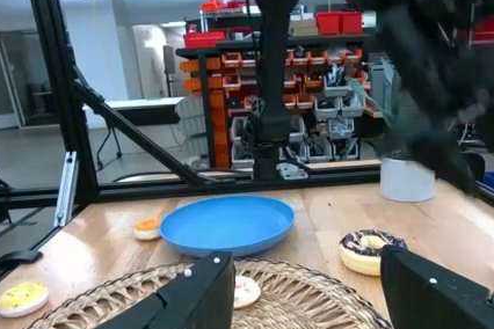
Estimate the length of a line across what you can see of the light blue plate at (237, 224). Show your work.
Real size ~ 18.8 cm
Edge pixels: (160, 226), (291, 226)
Size in the image = 291 - 160 = 131 px
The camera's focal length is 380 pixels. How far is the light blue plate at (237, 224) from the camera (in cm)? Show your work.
Depth = focal length * real size / size in the image = 380 * 18.8 / 131 = 54.5 cm
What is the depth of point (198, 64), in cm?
239.1
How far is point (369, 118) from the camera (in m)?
2.425
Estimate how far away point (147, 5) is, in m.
4.078
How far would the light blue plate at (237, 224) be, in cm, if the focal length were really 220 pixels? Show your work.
Depth = focal length * real size / size in the image = 220 * 18.8 / 131 = 31.6 cm
